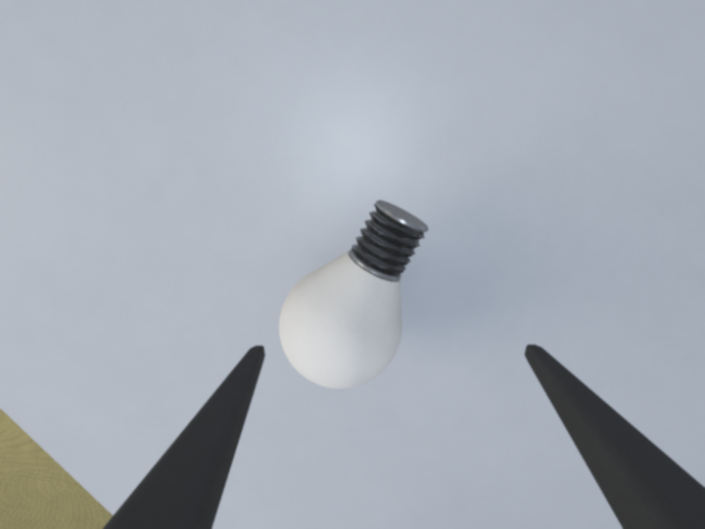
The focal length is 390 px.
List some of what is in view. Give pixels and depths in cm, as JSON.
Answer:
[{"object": "bulb", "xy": [352, 305], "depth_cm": 15.6}]

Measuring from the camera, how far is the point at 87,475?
0.254 m

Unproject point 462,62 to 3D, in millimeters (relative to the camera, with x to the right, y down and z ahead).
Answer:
(48, -88, 169)

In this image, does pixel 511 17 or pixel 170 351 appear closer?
pixel 511 17

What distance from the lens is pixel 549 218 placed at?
0.631 ft

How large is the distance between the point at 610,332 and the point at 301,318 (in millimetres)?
173

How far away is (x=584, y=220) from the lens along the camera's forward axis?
0.193 m

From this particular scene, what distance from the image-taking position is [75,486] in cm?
143.7

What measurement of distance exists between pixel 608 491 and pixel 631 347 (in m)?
0.183

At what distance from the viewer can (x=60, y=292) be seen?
0.208m

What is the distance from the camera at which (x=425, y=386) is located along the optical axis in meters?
0.228

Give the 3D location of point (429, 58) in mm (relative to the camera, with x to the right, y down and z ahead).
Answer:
(33, -89, 168)

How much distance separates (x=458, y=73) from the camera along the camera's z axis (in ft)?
0.559

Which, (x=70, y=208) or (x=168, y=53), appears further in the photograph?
(x=70, y=208)

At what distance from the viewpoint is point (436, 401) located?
23.1cm

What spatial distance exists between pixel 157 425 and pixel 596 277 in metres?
0.266

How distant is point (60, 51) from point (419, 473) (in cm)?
29.5

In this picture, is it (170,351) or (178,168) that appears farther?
(170,351)
